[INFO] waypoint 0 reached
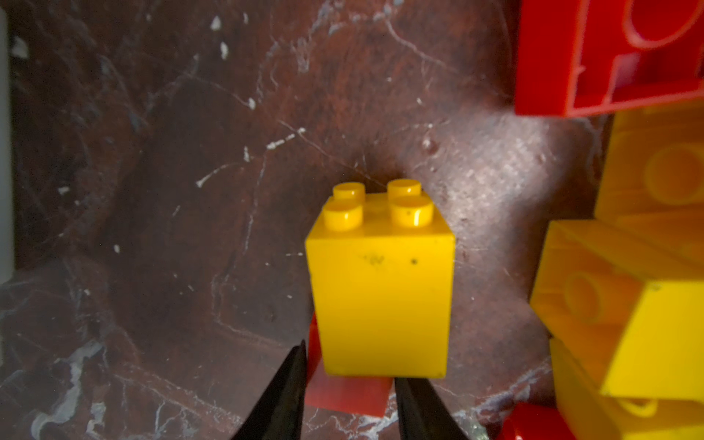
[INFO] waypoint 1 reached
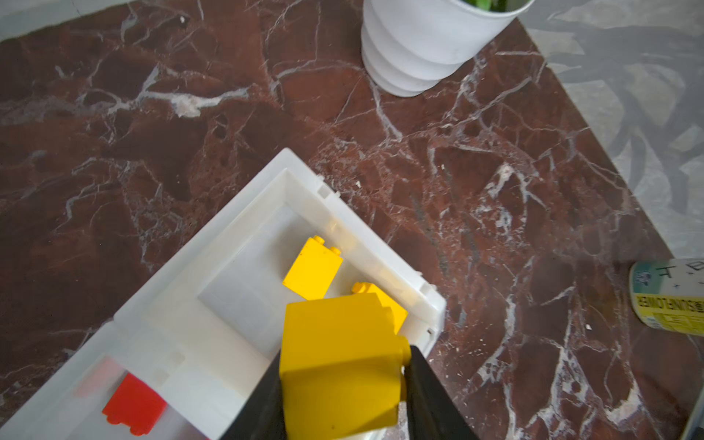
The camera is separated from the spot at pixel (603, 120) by 37.0 centimetres.
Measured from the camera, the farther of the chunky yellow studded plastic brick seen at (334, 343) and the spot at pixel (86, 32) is the spot at pixel (86, 32).
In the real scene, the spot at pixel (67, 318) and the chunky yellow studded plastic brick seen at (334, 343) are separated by 21.7 centimetres, point to point.
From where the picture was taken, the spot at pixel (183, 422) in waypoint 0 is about 13.6 centimetres away.
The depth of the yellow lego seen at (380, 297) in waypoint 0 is 5.8 centimetres.
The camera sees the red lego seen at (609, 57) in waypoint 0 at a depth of 4.7 centimetres.
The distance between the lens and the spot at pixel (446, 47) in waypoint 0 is 6.6 centimetres.
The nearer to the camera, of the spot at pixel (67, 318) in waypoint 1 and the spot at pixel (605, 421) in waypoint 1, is the spot at pixel (67, 318) in waypoint 1.
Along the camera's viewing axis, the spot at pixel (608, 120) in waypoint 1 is 37.1 centimetres out.
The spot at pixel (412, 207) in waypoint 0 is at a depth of 5.3 centimetres.
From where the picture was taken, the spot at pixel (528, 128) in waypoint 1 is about 32.2 centimetres away.
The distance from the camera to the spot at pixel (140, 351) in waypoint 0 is 11.9 centimetres.
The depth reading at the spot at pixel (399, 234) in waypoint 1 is 25.1 centimetres.
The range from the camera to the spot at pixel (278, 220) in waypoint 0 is 8.8 centimetres.
